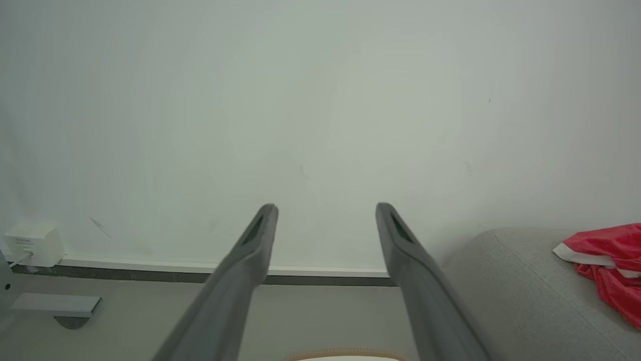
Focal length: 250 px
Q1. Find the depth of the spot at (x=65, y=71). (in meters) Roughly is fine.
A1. I'd say 0.43 m.

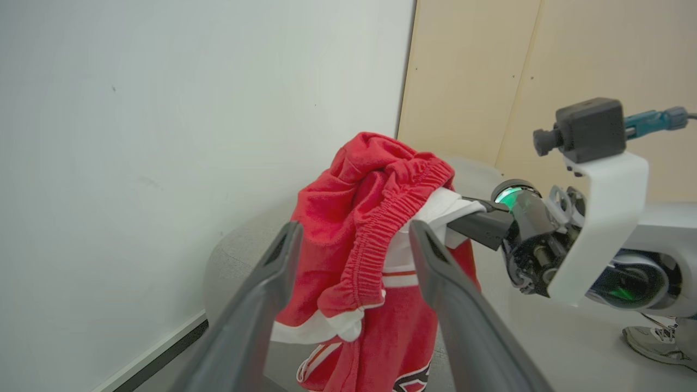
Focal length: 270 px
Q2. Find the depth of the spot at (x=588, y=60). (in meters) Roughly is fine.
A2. I'd say 1.04 m.

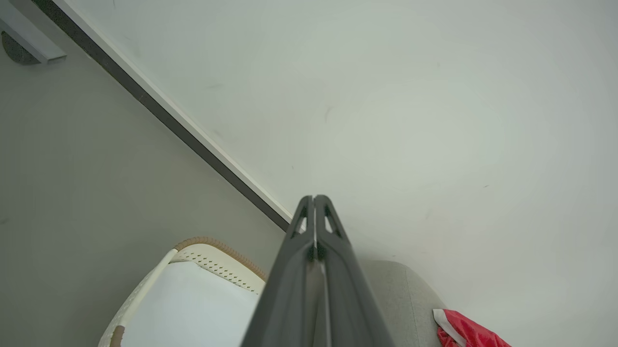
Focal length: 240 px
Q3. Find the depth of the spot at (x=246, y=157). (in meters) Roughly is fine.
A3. I'd say 0.66 m.

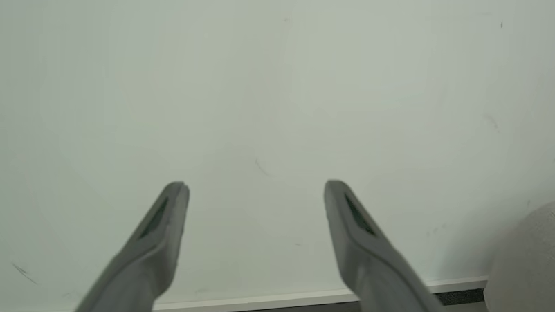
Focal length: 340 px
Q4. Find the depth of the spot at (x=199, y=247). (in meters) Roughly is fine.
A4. I'd say 0.65 m.

